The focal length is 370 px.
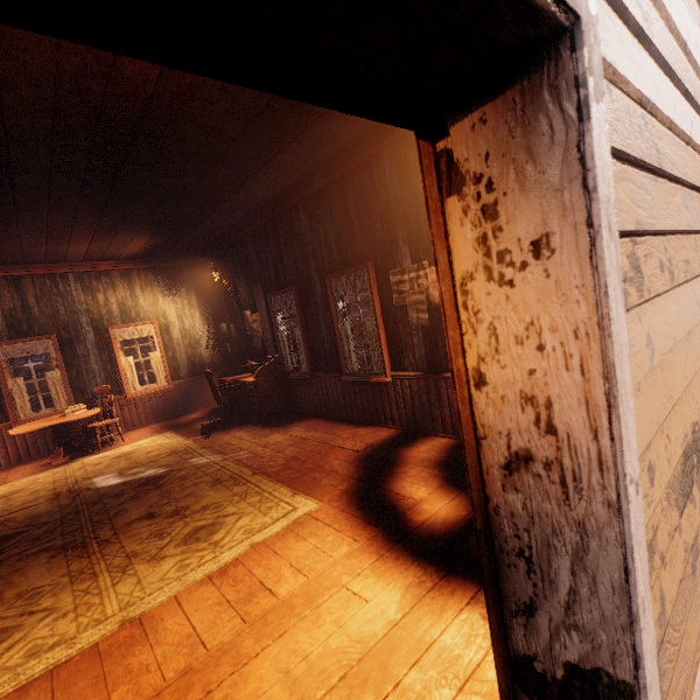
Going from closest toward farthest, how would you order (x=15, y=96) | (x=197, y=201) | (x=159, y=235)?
(x=15, y=96)
(x=197, y=201)
(x=159, y=235)

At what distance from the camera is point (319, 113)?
4.00 m

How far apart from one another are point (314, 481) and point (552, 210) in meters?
4.14

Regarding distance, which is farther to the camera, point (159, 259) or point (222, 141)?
point (159, 259)

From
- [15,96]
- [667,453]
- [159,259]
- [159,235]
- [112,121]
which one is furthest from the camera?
[159,259]

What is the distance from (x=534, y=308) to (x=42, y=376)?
45.0m

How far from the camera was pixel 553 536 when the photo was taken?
72 cm

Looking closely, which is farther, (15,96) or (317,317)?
(317,317)

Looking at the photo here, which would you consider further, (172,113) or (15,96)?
(172,113)

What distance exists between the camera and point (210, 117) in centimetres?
371

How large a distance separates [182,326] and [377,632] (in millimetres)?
9113

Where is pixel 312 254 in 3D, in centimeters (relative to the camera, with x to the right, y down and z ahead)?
(-64, -160, 630)

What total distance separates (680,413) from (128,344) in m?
48.7

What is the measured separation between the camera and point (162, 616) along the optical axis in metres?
2.59

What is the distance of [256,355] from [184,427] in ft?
7.14

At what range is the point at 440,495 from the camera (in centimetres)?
350

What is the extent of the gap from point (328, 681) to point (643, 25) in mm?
3060

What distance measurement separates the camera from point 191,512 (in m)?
3.98

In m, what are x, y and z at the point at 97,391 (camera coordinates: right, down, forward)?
(-5.32, 0.87, 7.90)

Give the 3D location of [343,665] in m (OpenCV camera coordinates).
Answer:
(-0.03, 1.69, 1.98)

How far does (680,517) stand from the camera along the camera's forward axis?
1.39 m

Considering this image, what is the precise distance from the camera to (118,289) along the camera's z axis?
29.1 feet

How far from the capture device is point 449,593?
2332mm
